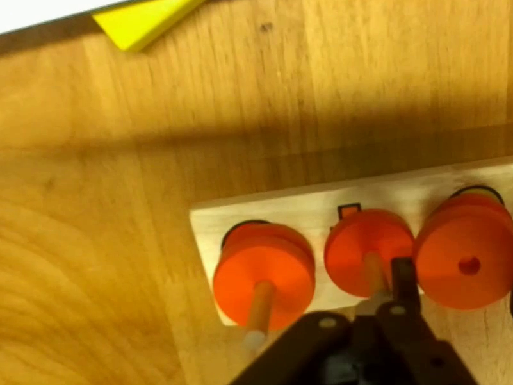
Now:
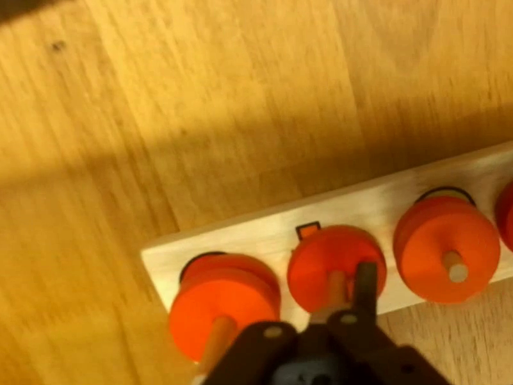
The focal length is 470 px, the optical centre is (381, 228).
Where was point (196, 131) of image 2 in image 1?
[364, 120]
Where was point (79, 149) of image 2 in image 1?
[259, 120]
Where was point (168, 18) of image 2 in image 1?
[367, 16]
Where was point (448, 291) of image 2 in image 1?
moved
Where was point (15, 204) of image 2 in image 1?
[190, 162]
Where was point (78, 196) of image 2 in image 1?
[247, 163]
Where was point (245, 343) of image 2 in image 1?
on the gripper
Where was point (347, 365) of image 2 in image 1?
on the gripper
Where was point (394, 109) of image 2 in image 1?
out of view
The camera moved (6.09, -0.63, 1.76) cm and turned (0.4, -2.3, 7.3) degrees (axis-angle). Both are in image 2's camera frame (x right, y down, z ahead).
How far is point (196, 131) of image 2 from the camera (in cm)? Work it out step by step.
Same point in image 1: (364, 120)
Lens distortion: small
Corrected for the turn = (364, 120) rotated by (-0.4, 2.3, -7.3) degrees = (369, 125)
Disparity in x = 369 - 196 = 173 px
Pixels from centre = 369 - 381 = -12 px
Depth = (focal length * move right - pixels from centre * move ahead) / disparity = (470 * 6.09 - (-12) * 1.76) / 173 = (2862.3 - (-21.12)) / 173 = 2883.42 / 173 = 16.7 cm
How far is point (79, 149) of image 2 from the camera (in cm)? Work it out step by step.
Same point in image 1: (259, 120)
Lens distortion: small
Corrected for the turn = (259, 120) rotated by (-0.4, 2.3, -7.3) degrees = (267, 139)
Disparity in x = 267 - 79 = 188 px
Pixels from centre = 267 - 381 = -114 px
Depth = (focal length * move right - pixels from centre * move ahead) / disparity = (470 * 6.09 - (-114) * 1.76) / 188 = (2862.3 - (-200.64)) / 188 = 3062.94 / 188 = 16.3 cm
